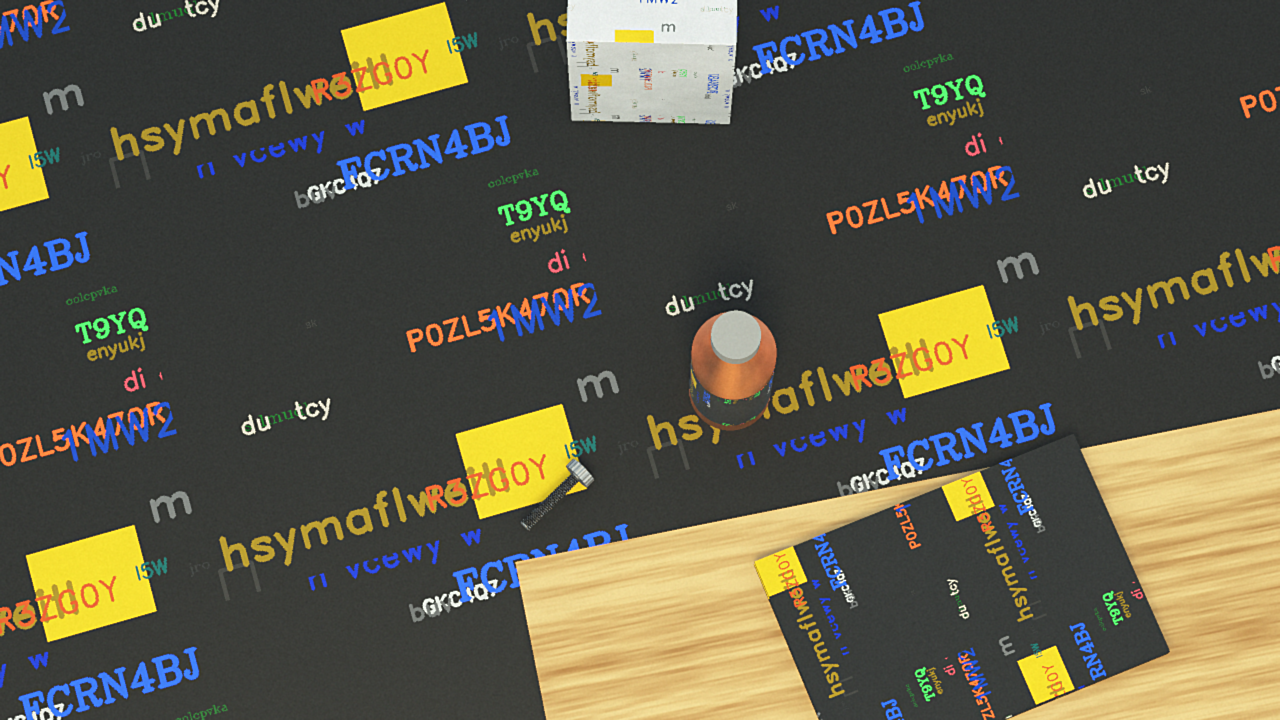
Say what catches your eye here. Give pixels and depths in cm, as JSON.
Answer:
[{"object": "bolt", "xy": [559, 492], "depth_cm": 219.7}]

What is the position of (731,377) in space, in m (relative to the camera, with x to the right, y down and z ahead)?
(0.056, 0.011, 2.105)

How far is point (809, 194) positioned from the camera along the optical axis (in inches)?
88.81

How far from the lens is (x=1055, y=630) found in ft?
7.14

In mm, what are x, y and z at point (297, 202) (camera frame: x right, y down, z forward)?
(-223, -102, 2255)

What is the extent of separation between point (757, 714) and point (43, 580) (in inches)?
18.09

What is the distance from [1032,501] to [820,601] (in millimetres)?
149

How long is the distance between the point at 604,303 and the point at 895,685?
1.016ft

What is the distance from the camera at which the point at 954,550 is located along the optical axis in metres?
2.19

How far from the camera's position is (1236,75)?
227.5cm

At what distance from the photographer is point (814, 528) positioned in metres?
2.20

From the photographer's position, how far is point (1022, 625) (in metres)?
2.18

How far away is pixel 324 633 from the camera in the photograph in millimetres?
2189

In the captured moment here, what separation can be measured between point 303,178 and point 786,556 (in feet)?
1.31

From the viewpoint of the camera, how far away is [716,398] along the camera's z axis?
2.14 metres
